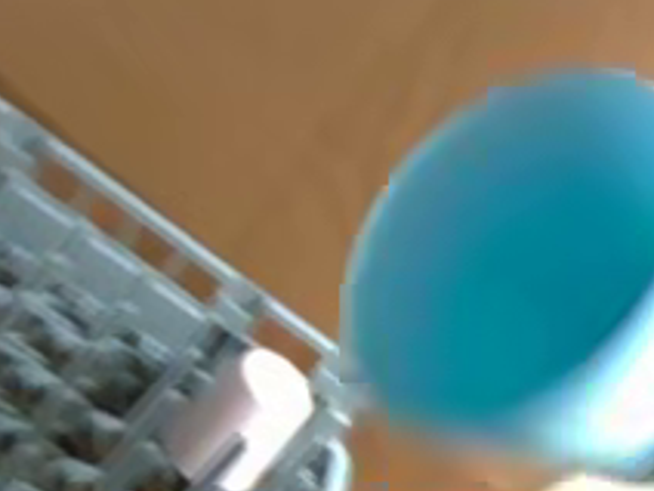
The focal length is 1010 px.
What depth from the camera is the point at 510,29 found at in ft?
2.853

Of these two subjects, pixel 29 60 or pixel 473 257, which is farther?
pixel 29 60

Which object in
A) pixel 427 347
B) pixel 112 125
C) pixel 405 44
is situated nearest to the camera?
pixel 427 347

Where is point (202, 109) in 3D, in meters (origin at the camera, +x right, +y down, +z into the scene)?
(-0.107, -0.120, 0.947)

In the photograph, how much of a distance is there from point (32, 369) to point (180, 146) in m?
0.322

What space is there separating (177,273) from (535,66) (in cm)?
35.0

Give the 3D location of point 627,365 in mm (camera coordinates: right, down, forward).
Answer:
(57, 23, 183)

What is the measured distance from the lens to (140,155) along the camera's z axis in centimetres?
97.1

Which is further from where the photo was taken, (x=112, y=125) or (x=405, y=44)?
(x=112, y=125)

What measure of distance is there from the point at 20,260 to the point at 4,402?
0.459 ft

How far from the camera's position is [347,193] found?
0.941 m

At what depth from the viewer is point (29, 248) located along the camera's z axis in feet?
2.545

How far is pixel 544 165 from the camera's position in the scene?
0.717 ft

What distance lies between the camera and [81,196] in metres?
0.787

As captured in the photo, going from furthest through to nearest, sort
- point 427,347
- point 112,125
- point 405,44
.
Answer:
1. point 112,125
2. point 405,44
3. point 427,347

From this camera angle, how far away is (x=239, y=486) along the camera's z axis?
710 millimetres

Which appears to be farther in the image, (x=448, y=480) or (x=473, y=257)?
(x=448, y=480)

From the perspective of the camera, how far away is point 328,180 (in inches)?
37.09

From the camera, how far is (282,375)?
0.705 meters

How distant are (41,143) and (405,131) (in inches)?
12.25

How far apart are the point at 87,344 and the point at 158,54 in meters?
0.309

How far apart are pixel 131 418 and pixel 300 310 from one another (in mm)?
294

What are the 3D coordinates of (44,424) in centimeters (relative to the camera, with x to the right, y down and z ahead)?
(-17.5, 11.5, 66.3)
